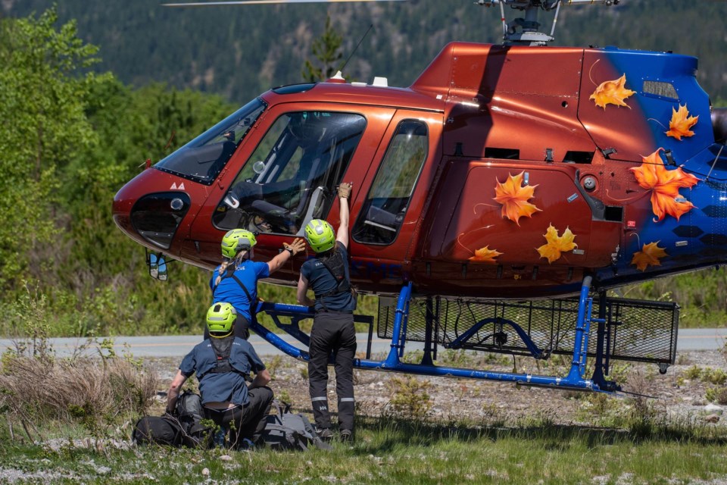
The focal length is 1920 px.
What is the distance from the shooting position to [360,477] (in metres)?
14.3

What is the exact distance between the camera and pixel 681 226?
17.1m

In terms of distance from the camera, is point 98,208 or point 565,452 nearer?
point 565,452

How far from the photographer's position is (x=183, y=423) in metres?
15.3

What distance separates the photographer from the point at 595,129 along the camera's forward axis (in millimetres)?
17328

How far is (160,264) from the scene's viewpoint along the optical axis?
1914cm

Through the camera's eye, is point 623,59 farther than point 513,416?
No

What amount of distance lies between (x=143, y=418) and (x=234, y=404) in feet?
2.56

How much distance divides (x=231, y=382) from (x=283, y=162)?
3054mm

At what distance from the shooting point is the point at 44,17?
63.0 meters

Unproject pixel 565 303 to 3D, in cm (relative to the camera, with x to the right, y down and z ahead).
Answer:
(205, 62, 1955)

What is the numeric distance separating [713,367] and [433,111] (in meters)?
11.0

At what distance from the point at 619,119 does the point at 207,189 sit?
3.82 meters

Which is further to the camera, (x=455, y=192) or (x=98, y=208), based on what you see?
(x=98, y=208)

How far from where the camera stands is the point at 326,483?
44.9ft

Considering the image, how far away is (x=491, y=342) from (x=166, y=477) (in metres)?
6.31

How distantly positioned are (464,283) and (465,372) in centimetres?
117

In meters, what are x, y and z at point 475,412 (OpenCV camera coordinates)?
(1.26, 1.91, 21.62)

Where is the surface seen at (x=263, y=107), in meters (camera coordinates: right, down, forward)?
(-0.93, -1.26, 17.98)

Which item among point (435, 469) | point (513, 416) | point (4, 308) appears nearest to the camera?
point (435, 469)

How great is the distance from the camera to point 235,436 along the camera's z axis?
1532 cm

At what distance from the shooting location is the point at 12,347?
25.7m

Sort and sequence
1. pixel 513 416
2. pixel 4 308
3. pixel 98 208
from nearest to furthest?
pixel 513 416, pixel 4 308, pixel 98 208
